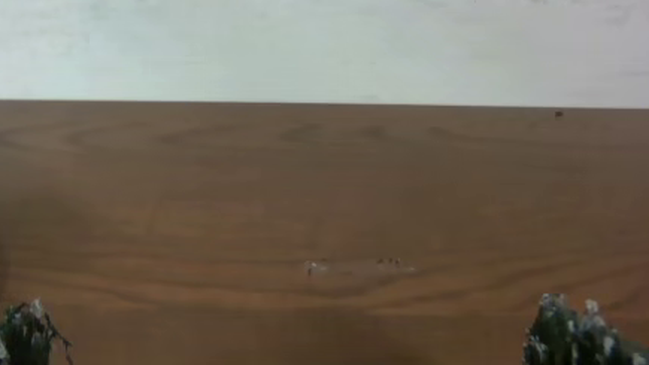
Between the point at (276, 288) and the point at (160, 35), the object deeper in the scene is the point at (160, 35).
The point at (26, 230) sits 37.2 cm from the camera.
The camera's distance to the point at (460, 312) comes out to 33.4 cm.
